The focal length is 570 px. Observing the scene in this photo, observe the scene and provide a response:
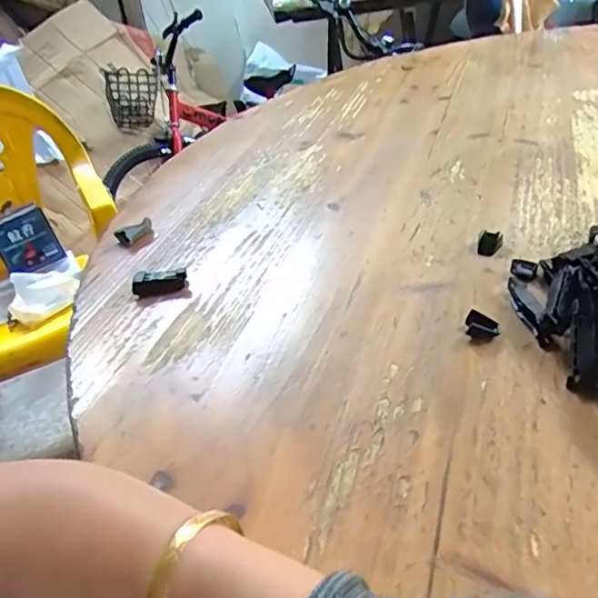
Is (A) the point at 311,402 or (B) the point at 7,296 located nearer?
(A) the point at 311,402

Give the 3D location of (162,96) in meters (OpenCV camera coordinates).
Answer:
(-0.546, -0.807, 2.265)

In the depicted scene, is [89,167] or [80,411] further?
[89,167]

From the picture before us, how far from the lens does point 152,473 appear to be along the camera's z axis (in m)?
0.338

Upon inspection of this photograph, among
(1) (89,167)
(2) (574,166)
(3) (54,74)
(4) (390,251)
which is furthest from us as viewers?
(3) (54,74)

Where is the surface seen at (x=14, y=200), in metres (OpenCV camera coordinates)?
(-0.826, -0.287, 1.652)

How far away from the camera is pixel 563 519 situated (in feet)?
0.927

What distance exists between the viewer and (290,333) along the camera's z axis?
0.426 meters

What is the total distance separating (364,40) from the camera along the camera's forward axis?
1.872 metres

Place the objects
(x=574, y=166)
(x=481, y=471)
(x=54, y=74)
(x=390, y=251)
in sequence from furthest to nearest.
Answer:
(x=54, y=74)
(x=574, y=166)
(x=390, y=251)
(x=481, y=471)

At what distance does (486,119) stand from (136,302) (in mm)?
499

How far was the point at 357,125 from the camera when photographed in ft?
2.542

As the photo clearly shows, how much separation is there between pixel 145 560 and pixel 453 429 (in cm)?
18.9

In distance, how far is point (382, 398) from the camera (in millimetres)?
362

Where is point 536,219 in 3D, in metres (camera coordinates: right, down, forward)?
(0.214, -0.072, 0.511)

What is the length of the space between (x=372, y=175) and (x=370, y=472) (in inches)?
15.38

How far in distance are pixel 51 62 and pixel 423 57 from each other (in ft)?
6.747

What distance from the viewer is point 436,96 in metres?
0.825

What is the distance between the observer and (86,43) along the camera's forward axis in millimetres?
2520

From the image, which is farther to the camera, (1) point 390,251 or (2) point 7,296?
(2) point 7,296

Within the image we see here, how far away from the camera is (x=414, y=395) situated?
36.1cm

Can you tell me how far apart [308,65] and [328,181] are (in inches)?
86.22

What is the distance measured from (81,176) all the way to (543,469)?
4.344ft
